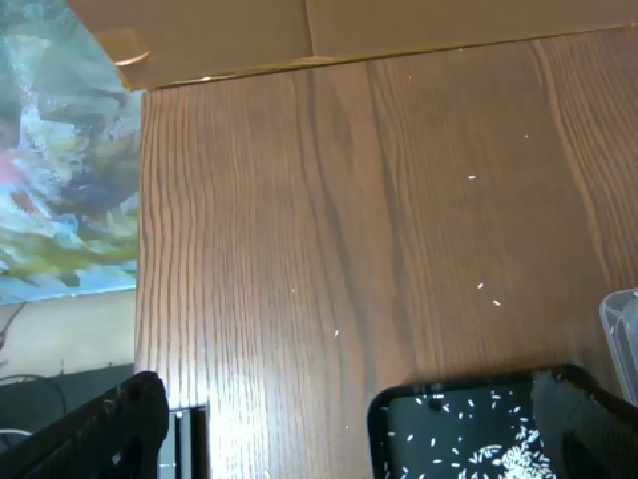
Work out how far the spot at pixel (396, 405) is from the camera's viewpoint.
36.3 centimetres
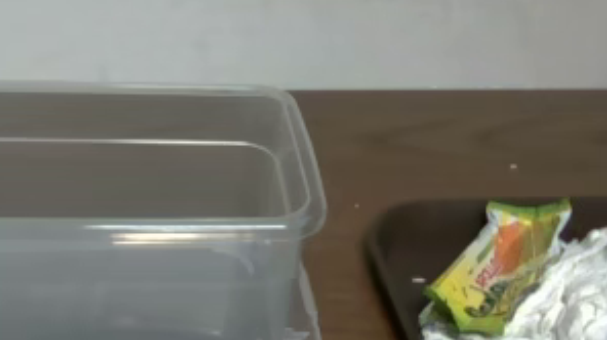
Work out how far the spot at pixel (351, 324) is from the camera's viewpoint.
35.1 centimetres
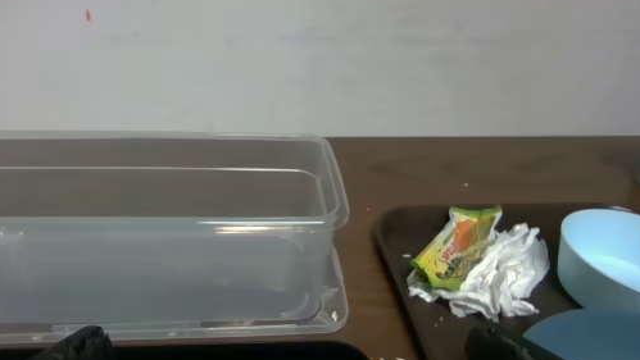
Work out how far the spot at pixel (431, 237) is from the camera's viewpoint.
41.1 centimetres
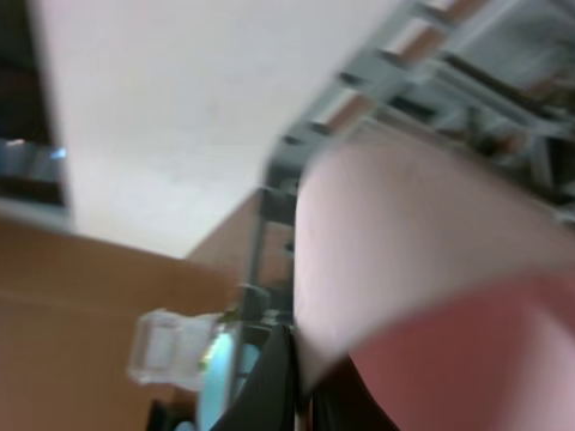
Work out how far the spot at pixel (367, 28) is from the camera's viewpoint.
37.2 centimetres
